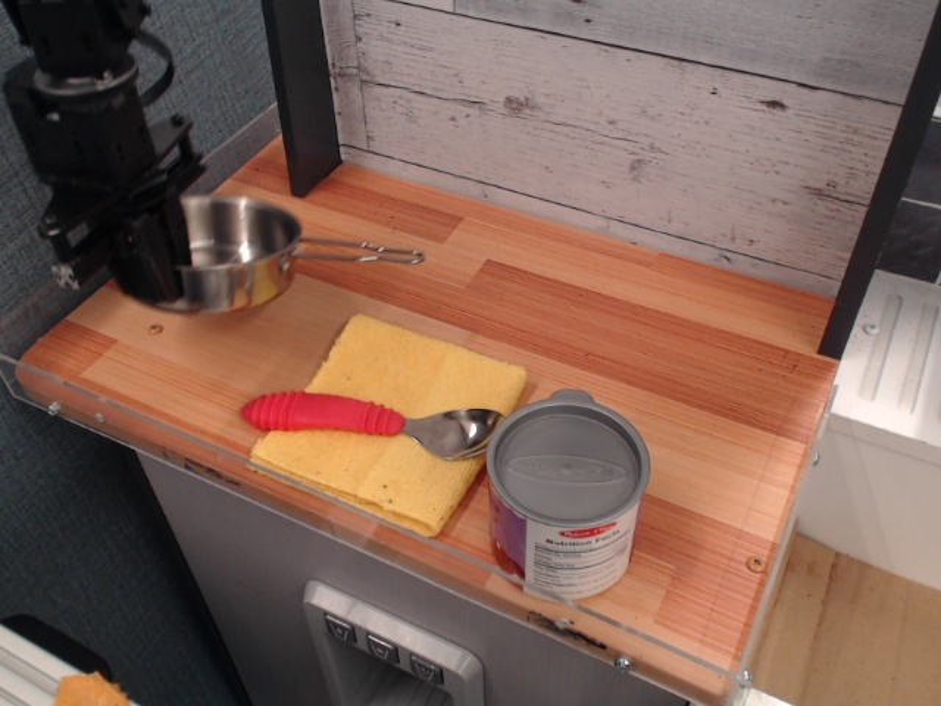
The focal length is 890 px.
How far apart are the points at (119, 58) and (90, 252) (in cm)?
8.0
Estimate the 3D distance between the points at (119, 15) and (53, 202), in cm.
8.1
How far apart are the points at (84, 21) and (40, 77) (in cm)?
3.4
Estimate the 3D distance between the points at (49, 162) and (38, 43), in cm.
5.6
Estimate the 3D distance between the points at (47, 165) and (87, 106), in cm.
4.4
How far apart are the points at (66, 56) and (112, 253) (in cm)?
8.3
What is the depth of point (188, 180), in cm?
42.8
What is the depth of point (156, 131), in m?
0.41
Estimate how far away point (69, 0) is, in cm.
33.1
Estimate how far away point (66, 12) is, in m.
0.33
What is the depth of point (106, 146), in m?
0.36
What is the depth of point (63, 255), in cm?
36.3
